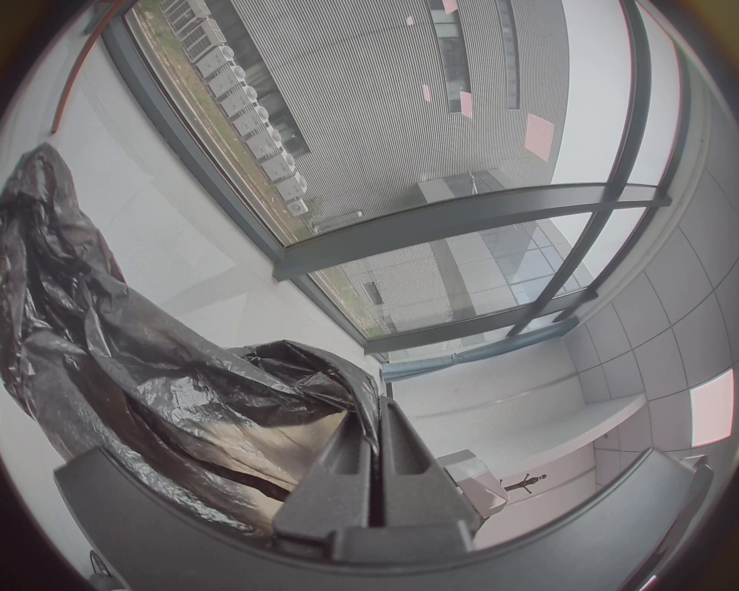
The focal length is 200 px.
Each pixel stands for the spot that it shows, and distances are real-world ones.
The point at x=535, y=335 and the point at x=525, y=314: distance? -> Estimated: 0.87 m.
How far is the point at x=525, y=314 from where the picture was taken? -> 1.90 m from the camera.
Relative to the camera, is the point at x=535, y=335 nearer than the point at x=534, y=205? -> no
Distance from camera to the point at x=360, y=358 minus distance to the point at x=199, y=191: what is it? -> Depth difference is 1.52 m.
